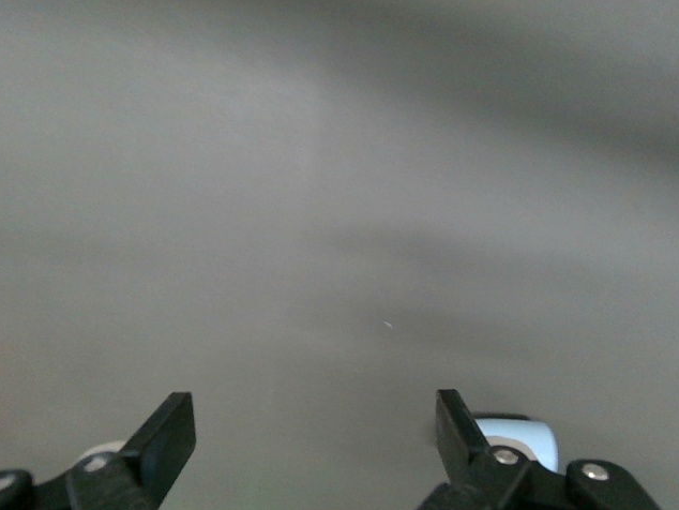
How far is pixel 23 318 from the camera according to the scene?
0.543 metres

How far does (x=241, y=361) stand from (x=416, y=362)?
233 mm

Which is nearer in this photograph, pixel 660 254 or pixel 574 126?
pixel 574 126

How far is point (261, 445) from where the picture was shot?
1.920ft

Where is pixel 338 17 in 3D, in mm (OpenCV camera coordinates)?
(-1, -257, 450)

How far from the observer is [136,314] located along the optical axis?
0.539m

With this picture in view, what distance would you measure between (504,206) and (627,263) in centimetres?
17.6

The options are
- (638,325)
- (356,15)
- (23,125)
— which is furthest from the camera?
(638,325)

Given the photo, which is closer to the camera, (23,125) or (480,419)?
(23,125)

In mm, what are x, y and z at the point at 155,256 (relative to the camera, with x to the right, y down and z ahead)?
(-229, 2, 519)

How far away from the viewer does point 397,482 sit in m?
0.598

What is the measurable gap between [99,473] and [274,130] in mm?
427

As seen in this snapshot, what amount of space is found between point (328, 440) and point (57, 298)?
40.9 centimetres

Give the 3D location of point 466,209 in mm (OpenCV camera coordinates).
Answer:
(153, -55, 498)

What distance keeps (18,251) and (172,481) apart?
0.530m

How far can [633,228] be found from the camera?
1.645ft

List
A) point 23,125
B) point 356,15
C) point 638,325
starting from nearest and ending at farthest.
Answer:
point 356,15
point 23,125
point 638,325

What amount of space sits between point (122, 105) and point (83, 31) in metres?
0.083

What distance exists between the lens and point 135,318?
54.0 centimetres

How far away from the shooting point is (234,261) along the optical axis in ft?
1.703

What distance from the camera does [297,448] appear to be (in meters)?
0.586

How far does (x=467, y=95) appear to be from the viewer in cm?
46.7
